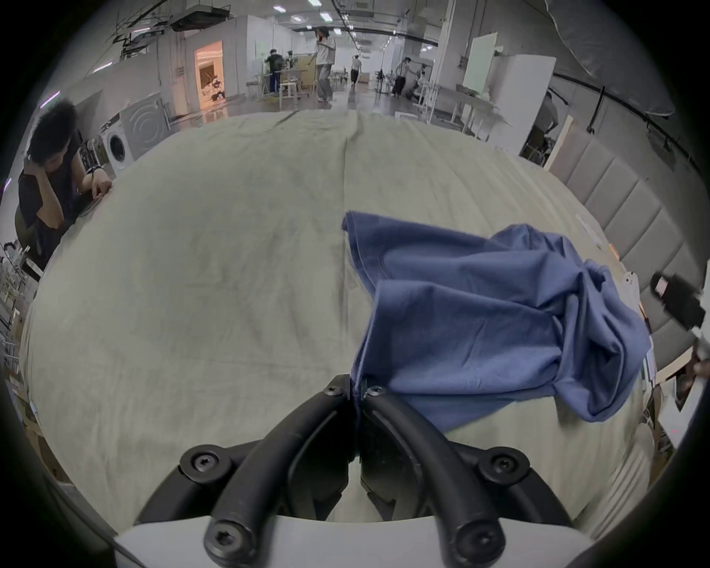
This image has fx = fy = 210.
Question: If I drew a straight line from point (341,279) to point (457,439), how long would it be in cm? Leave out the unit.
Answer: 16.0

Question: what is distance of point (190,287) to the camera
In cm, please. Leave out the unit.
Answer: 16.0

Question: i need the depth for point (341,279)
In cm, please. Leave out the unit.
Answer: 18.1

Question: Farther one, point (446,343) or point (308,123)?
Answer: point (308,123)

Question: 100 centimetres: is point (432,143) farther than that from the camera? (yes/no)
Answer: no

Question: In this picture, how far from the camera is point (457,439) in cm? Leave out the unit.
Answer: 11.5

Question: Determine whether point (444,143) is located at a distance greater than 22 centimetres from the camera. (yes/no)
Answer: yes

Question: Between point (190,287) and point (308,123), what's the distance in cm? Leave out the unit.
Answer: 55.5

